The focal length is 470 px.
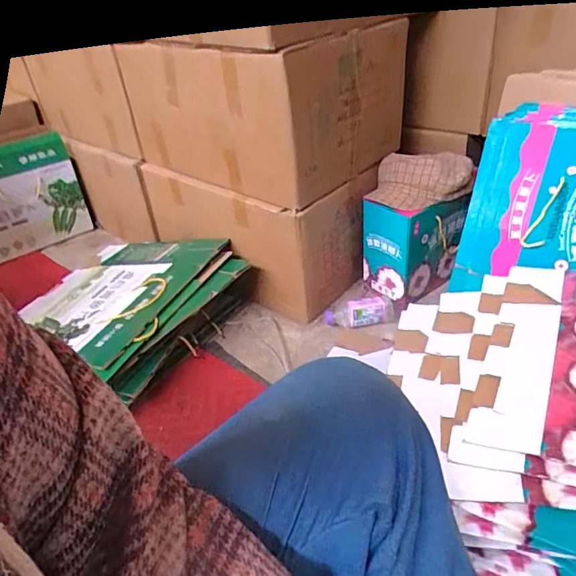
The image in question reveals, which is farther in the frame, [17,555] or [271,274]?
[271,274]

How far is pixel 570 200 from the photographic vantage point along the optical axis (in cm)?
92.9

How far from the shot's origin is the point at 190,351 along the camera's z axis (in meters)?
1.08

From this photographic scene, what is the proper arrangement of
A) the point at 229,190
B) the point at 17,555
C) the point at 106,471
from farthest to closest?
1. the point at 229,190
2. the point at 106,471
3. the point at 17,555

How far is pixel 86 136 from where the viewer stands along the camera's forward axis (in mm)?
1538

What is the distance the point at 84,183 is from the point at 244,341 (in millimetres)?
926

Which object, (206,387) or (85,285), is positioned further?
(85,285)

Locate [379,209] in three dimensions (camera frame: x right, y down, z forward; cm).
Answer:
(21.4, -18.3, 110.6)

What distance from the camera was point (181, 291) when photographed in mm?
1050

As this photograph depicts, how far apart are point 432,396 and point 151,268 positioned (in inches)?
30.23

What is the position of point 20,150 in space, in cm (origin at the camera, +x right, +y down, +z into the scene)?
(-87.7, -45.1, 155.0)

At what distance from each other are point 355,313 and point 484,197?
395 mm

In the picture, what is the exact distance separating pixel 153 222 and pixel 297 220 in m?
0.60

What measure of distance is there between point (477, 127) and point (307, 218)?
20.37 inches

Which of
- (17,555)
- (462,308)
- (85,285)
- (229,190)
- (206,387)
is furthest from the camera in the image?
(85,285)

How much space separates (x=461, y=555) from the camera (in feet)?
1.52

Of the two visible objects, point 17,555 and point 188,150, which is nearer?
point 17,555

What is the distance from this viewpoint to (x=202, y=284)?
1065 millimetres

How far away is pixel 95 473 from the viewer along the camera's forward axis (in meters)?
0.29

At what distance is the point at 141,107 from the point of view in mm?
1253

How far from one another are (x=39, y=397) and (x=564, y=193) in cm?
99.2

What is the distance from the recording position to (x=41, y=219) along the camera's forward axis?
5.325 ft

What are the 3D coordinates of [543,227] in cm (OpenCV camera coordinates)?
(52.7, -12.5, 97.6)
